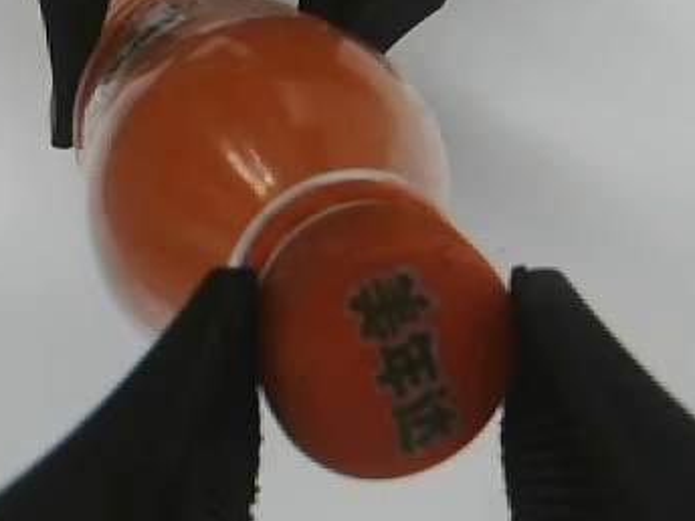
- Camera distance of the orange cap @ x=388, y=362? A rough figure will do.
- about 0.11 m
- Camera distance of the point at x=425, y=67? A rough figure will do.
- about 0.35 m
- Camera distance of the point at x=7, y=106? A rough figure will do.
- about 0.32 m
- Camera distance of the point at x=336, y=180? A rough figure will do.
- about 0.13 m
